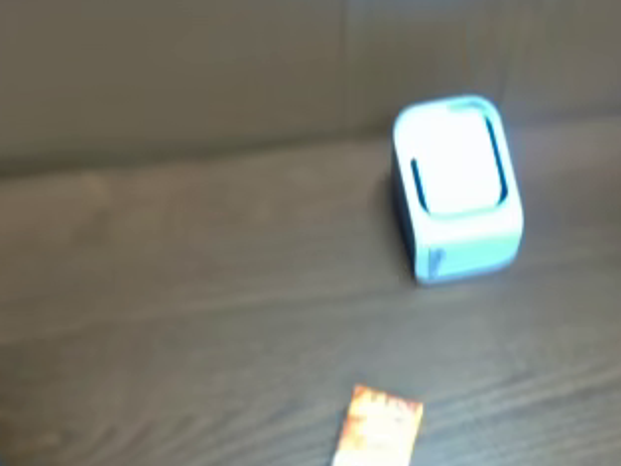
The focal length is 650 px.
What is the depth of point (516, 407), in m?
0.506
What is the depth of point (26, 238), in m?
0.582
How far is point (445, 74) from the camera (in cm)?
57.2
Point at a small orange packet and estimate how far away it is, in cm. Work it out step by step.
Location: (385, 415)
Opposite edges: (342, 434), (409, 454)
Size in pixels = √((409 - 342)² + (454 - 434)²) = 70 px
Physical size ≈ 5.0 cm
Depth = focal length × physical size / size in pixels = 650 × 5.0 / 70 = 46.4 cm
